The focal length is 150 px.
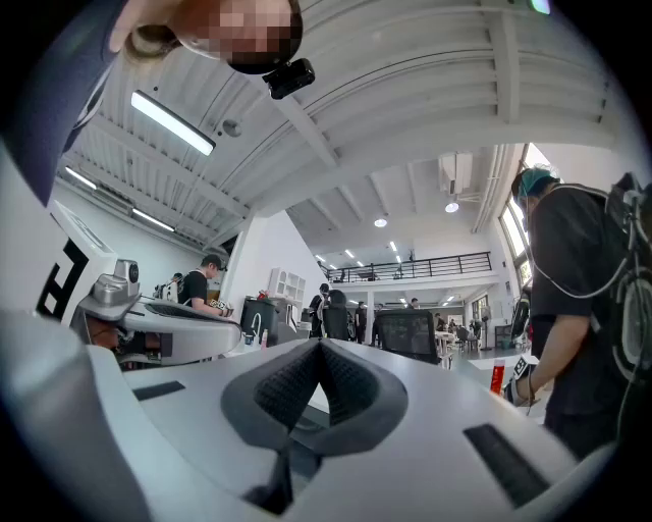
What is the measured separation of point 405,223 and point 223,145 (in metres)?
6.828

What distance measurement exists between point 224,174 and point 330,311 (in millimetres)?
2368

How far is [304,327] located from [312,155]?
9.833 ft

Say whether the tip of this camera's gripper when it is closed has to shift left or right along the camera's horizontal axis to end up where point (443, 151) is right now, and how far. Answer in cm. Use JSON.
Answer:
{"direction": "right", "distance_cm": 110.0}

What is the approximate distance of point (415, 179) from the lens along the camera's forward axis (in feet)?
15.564

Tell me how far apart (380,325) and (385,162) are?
150.1 centimetres

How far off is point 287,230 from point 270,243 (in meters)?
0.671

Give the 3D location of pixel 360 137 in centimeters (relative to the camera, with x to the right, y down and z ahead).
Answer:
(37.4, -130.0, 130.2)

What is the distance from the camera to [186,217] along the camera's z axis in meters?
2.886

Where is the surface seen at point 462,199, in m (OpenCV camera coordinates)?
(4.899, -2.277, 4.137)

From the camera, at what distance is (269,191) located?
6.974 ft

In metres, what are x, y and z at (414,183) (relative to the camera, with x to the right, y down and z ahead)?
(3.378, -3.011, 4.894)

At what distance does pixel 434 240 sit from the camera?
216.27 inches

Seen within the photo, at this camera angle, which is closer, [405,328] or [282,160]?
[405,328]

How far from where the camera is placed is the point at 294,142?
1415mm

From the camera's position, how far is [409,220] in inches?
242.36

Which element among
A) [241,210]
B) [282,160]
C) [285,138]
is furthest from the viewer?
[241,210]

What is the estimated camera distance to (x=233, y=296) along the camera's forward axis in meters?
1.846

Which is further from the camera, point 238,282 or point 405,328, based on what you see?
point 238,282

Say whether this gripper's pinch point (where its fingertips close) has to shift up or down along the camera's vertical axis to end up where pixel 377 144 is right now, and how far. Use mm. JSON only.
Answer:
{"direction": "up", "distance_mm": 1243}

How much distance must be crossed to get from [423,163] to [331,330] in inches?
226.11

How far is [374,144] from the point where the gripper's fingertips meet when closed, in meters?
1.795

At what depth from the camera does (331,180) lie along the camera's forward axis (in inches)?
62.95

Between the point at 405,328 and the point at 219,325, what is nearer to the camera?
the point at 219,325

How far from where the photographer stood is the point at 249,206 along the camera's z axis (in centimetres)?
250.5

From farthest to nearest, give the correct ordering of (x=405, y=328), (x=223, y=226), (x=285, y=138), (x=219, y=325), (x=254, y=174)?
(x=223, y=226)
(x=254, y=174)
(x=285, y=138)
(x=405, y=328)
(x=219, y=325)

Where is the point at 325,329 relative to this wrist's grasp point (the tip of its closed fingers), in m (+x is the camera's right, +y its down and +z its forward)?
(0.026, 0.670, 1.496)
